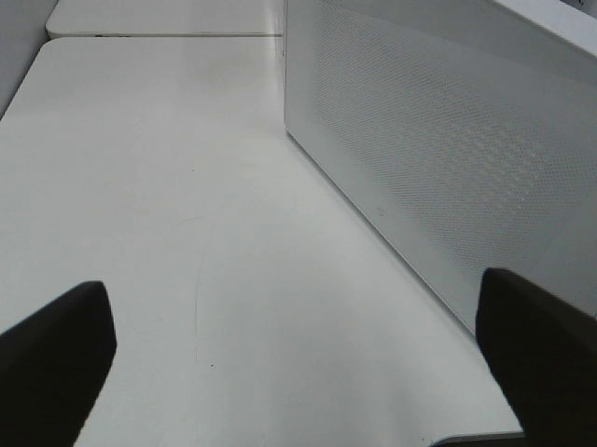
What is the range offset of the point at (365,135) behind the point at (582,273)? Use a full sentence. How much farther the point at (365,135) is than the point at (582,273) from the camera: 14.2 cm.
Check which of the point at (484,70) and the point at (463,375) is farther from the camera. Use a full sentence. Ranking the point at (484,70) and the point at (463,375) by depth, the farther comes out as the point at (463,375).
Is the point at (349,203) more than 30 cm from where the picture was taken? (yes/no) yes
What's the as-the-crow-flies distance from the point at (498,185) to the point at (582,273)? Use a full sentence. As the crow flies, the point at (498,185) to the point at (582,273) is 7.1 cm.
